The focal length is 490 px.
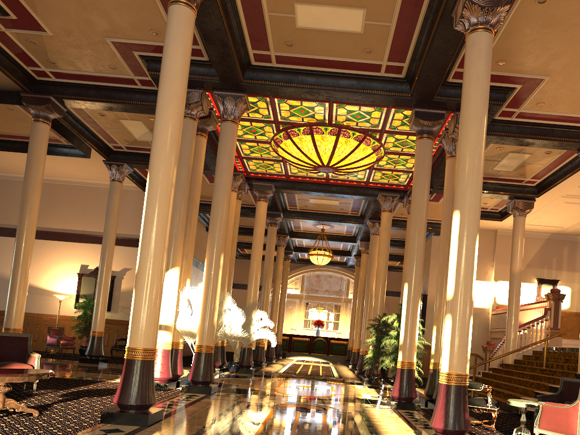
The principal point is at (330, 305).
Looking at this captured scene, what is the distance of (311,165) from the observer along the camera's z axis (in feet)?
41.3

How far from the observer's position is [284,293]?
2677 cm

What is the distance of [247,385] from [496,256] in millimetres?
13025

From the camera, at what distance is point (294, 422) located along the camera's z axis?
22.8 feet

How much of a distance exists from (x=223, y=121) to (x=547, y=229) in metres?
14.8

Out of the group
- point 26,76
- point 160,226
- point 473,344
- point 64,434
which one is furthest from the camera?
point 473,344

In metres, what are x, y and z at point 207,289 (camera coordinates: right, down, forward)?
(-2.34, -0.31, 9.50)

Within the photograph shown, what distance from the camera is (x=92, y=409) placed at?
6.72 metres

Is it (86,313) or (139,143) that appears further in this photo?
(86,313)

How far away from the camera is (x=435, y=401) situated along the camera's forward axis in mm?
10141

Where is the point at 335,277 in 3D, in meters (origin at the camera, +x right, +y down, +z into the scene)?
(0.41, -1.76, 31.57)

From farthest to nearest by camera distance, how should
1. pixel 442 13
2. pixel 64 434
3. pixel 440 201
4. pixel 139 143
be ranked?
1. pixel 440 201
2. pixel 139 143
3. pixel 442 13
4. pixel 64 434

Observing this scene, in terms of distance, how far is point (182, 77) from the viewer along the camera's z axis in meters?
6.32

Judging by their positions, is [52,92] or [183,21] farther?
[52,92]

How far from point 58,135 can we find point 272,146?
6.04m

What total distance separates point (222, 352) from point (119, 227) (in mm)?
6845

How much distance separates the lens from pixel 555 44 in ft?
25.9

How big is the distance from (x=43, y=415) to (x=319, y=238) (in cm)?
1814

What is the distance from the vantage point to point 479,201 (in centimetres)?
626

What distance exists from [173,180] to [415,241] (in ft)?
16.4

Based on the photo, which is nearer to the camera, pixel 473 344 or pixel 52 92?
pixel 52 92

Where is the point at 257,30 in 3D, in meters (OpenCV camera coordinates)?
(-1.24, -4.55, 8.17)

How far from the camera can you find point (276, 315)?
74.3ft
